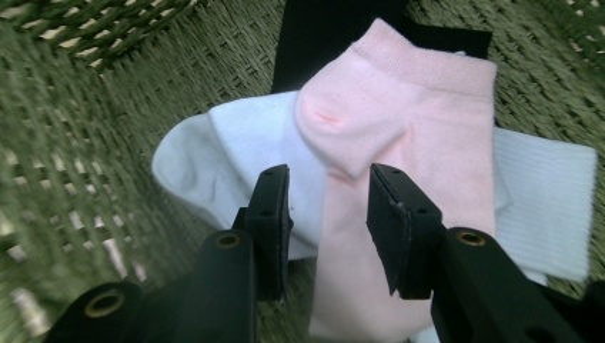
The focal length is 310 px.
By my estimate, the white sock located at 213,157 is 16.5 cm from the camera.
Checking point 59,312 against point 328,129, the one with less depth is point 59,312.
Point 334,277 appears at a camera distance of 14.3 cm.
The photo places point 230,205 at a depth of 16.1 cm.
The photo places point 83,102 at a depth of 16.2 cm.
Point 344,302 lies at roughly 14.3 cm from the camera.
In this image, the depth of point 233,76 is roughly 19.1 cm.
